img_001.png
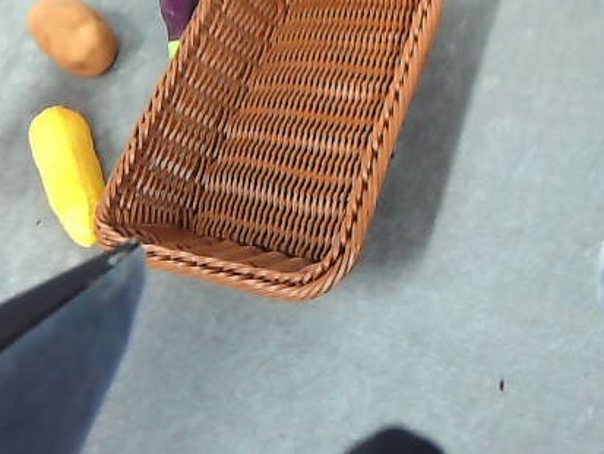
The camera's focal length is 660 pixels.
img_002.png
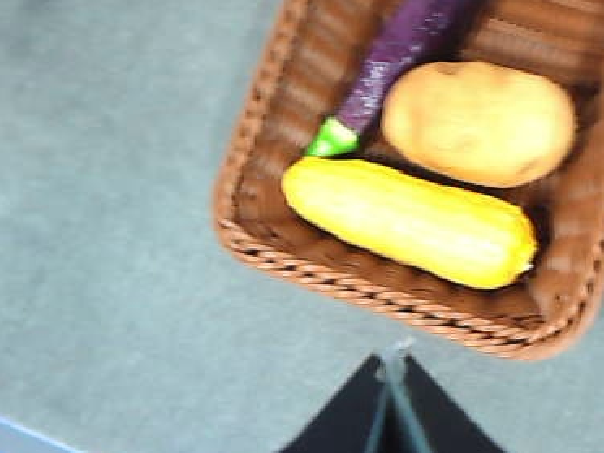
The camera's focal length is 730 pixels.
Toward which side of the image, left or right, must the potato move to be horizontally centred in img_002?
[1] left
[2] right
1
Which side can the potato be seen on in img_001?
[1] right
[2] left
2
